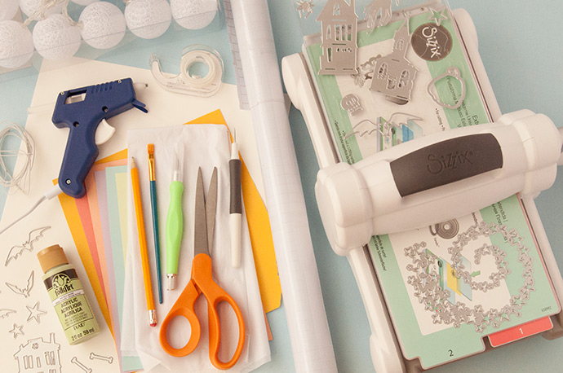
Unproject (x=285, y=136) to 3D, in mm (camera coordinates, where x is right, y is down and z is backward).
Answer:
(5, -73, -696)

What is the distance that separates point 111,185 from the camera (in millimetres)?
699

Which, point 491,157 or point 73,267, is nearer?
point 491,157

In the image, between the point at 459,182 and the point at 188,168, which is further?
the point at 188,168

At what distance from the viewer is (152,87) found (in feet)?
2.43

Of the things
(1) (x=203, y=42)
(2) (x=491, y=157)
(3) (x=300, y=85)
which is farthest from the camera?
(1) (x=203, y=42)

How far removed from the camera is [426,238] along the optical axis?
0.59 m

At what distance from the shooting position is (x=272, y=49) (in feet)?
2.41

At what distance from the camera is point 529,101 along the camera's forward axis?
0.75m

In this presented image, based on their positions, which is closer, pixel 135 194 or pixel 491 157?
pixel 491 157

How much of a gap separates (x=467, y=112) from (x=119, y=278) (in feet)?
1.71

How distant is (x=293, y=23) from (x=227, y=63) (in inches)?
5.2

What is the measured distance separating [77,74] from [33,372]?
0.44 meters

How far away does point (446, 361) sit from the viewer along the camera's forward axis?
57 centimetres

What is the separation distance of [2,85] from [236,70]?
370 millimetres

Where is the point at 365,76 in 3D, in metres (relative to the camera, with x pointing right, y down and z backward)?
(0.11, -0.15, -0.63)

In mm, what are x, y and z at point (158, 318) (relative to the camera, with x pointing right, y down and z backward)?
(-164, 176, -641)

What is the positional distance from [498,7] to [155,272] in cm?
69

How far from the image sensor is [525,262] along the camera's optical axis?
585 mm

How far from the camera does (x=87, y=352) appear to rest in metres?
0.65

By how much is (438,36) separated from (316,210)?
0.96 ft

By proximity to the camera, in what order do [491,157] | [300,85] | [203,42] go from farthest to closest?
[203,42] > [300,85] > [491,157]

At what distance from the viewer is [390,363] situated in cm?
57
